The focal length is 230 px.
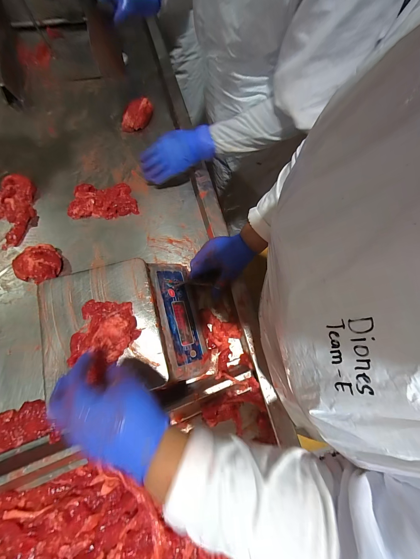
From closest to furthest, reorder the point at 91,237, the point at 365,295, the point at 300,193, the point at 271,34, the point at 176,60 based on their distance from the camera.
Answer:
the point at 365,295
the point at 300,193
the point at 271,34
the point at 91,237
the point at 176,60

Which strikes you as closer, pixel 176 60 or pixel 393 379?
pixel 393 379

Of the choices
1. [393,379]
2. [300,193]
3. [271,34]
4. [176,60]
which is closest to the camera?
[393,379]

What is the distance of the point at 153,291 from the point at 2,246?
0.432 m

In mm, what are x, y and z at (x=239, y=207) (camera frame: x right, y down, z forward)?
(111, -274, 897)

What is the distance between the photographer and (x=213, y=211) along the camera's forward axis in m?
0.567

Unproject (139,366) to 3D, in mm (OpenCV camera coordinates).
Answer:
(-111, 136, 369)

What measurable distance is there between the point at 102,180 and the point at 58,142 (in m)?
0.203

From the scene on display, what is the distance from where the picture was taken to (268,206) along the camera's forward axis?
0.442 meters

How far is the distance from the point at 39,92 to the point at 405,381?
1.071 m

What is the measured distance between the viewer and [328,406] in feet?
0.626

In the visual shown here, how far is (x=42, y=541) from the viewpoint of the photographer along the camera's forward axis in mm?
368

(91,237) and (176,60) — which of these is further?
(176,60)

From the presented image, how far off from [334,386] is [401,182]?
0.154m

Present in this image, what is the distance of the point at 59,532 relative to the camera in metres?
0.371

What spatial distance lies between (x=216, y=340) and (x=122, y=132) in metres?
0.639

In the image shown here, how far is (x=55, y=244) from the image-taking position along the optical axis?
572 millimetres

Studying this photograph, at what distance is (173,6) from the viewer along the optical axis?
51.8 cm

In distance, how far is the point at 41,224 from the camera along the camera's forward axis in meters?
0.593

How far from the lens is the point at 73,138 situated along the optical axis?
664 millimetres

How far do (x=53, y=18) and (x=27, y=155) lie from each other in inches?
19.82

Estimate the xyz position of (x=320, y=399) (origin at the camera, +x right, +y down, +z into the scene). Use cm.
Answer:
(9.3, 10.1, 19.8)

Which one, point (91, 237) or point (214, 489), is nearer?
point (214, 489)
